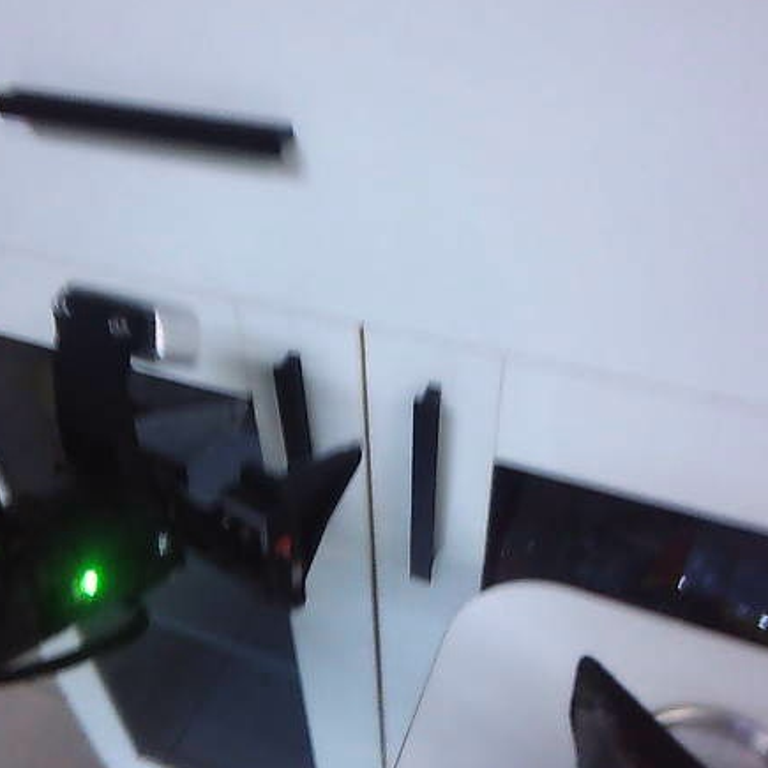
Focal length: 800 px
Question: Determine the left-right offset of the handle at (43, 106) from the fingertips. (Unit: cm)
Answer: left 12.6 cm

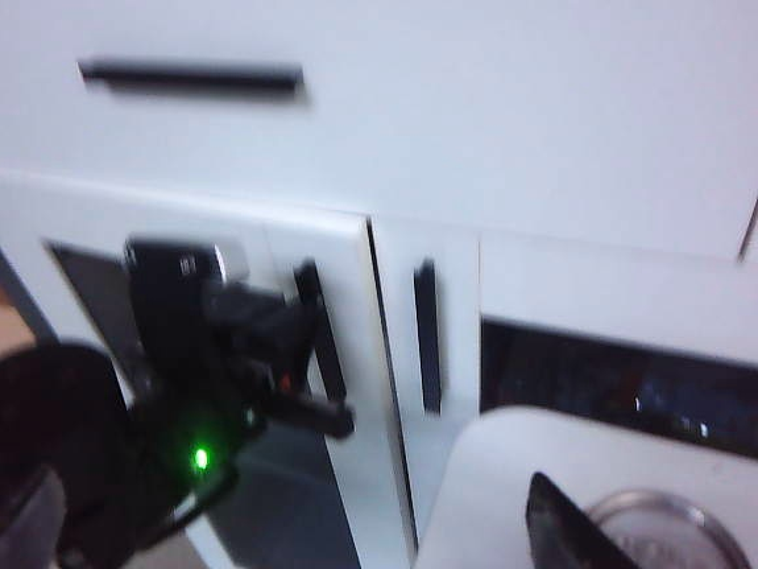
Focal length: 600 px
Question: Determine the left-right offset of the handle at (425, 275) from the fingertips. (Unit: cm)
Answer: right 5.5 cm

